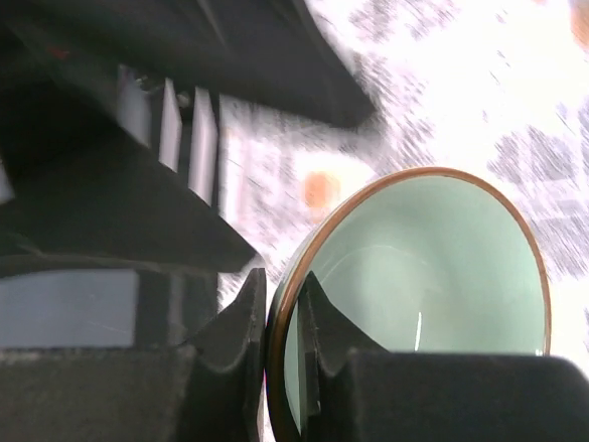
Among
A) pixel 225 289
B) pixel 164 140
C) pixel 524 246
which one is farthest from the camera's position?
pixel 164 140

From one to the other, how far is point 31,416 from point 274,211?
0.351m

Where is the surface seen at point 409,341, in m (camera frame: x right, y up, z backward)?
(0.049, -0.052, -0.169)

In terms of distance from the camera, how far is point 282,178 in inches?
15.10

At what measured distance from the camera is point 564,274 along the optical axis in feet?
0.864

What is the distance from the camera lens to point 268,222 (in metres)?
0.382

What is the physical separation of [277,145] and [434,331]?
26.9cm

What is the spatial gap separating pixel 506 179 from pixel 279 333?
253mm

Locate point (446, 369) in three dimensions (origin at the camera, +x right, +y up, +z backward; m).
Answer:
(0.013, -0.012, -0.033)

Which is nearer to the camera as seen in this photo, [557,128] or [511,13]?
[557,128]

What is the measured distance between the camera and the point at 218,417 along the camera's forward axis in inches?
2.09

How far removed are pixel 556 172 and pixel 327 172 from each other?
175mm

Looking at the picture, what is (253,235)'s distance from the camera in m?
0.387

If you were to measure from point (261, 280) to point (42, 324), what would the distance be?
0.526 m

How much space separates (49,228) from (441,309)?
0.492 ft

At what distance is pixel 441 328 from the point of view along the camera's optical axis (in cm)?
16.6

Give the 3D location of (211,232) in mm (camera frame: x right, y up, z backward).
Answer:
(-31, -4, -147)

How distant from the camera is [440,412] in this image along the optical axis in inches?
1.20

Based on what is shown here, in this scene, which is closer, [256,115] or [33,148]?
[33,148]

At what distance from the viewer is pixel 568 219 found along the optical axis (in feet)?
0.880

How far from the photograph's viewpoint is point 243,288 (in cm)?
12.0

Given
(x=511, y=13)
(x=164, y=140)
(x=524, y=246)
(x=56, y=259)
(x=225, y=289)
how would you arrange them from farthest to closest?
(x=164, y=140)
(x=225, y=289)
(x=511, y=13)
(x=524, y=246)
(x=56, y=259)

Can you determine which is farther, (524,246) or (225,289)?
(225,289)
